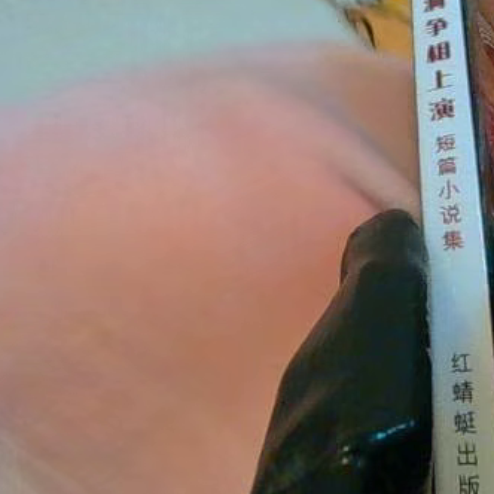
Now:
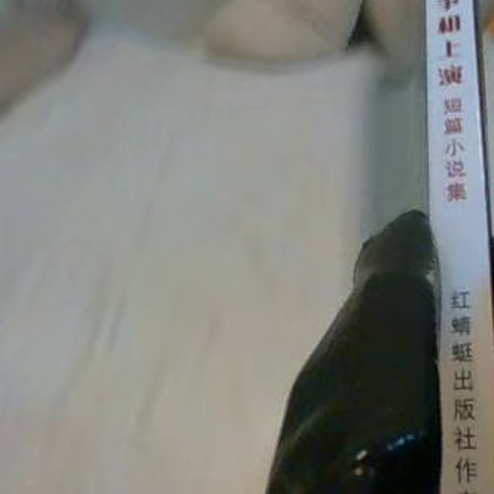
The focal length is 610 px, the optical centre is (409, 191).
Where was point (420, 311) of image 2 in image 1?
on the gripper
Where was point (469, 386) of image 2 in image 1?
moved
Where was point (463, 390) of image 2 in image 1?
moved
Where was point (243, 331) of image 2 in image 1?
out of view
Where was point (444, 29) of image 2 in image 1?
moved
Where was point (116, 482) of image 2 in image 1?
out of view
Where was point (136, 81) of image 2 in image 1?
out of view
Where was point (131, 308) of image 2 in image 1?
out of view
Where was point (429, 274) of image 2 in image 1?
on the gripper
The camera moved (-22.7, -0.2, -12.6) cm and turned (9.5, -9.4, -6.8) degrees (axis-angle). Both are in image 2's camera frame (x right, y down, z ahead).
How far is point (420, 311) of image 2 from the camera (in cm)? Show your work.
In image 1: it moves with the camera, so can't triangulate
Estimated depth ≈ 7.4 cm
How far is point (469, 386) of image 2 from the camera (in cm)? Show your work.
In image 1: it moved, so can't triangulate
Estimated depth ≈ 8.3 cm
